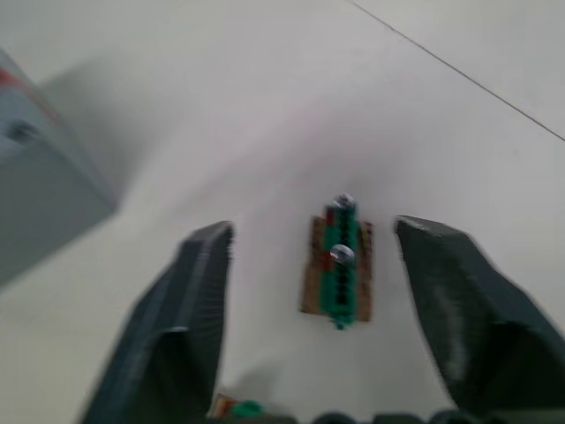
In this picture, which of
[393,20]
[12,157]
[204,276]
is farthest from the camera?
[393,20]

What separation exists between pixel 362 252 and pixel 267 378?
58 mm

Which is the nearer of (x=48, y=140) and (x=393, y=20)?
(x=48, y=140)

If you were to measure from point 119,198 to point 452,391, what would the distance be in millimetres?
147

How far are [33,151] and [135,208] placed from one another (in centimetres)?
5.3

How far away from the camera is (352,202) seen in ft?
0.45

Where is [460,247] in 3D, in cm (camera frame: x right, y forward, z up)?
(3.8, 7.4, -0.9)

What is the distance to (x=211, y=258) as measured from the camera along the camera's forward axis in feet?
0.26

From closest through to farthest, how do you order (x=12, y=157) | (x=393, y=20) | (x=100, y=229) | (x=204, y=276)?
(x=204, y=276) → (x=12, y=157) → (x=100, y=229) → (x=393, y=20)

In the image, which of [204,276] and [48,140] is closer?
[204,276]

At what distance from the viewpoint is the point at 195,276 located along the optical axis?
0.231ft

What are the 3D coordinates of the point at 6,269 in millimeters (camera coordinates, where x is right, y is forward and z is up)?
(-110, 135, -24)

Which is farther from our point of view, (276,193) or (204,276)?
(276,193)

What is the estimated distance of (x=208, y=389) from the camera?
7.2 cm

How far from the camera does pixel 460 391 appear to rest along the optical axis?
0.229 feet

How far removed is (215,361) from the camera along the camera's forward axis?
0.08 m

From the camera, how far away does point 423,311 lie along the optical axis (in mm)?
86

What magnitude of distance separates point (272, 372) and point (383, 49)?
0.18 m

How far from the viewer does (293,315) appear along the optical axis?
0.426 ft

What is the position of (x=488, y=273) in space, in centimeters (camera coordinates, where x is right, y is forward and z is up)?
(4.1, 6.8, -1.3)

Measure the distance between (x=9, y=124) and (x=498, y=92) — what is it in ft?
0.71

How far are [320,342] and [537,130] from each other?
14.6 centimetres

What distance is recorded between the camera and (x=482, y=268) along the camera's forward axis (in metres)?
0.07
